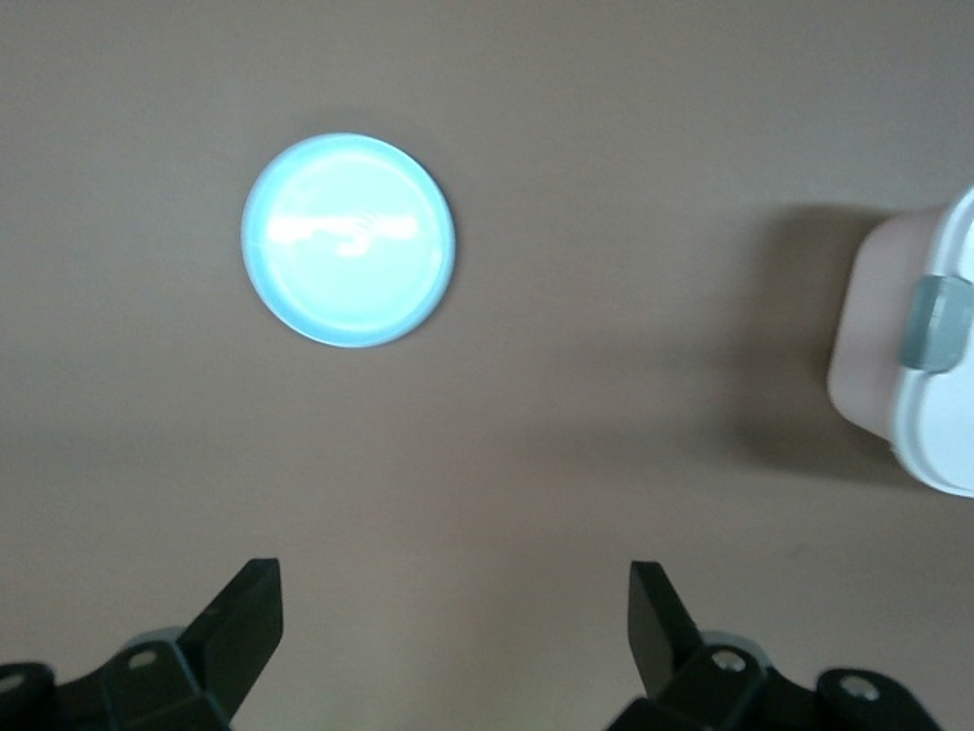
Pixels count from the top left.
The sideways and vertical offset from the gripper's axis to the blue plate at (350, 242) is 11.9cm left and 14.7cm up.
Moving straight along its axis, the tool tip reaches the level of the blue plate after 38.9cm.
